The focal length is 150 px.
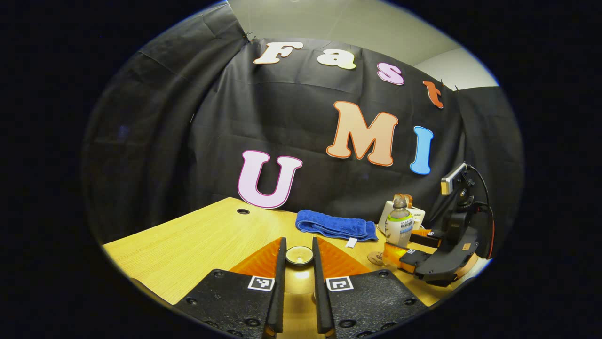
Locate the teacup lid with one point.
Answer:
(299, 254)

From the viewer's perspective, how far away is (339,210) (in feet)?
2.319

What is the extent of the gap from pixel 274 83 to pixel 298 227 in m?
0.858

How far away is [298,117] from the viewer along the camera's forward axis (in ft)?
2.357

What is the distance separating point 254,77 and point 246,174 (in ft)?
2.295

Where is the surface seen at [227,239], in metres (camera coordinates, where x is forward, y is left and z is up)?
(0.344, 0.203, -0.208)

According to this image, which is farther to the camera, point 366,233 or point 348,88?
point 348,88

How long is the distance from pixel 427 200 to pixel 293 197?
30.25 inches

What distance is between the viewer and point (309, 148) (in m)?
0.713

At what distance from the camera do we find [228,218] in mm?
488

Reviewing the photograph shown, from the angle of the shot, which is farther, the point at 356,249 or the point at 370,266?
the point at 356,249

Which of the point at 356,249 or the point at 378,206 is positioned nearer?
the point at 356,249

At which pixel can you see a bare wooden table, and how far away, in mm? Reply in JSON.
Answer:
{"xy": [197, 239], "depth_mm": 287}

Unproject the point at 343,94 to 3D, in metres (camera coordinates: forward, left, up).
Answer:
(0.671, -0.226, 0.468)

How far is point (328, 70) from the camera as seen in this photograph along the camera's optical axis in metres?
0.685

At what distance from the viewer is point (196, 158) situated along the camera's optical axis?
644mm

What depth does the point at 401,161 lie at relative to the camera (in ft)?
2.112

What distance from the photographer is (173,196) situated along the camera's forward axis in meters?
0.558

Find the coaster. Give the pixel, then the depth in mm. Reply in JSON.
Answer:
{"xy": [376, 258], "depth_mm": 345}

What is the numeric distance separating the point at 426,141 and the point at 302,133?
70.2 cm

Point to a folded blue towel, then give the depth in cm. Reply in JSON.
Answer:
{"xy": [334, 226], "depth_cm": 53.8}
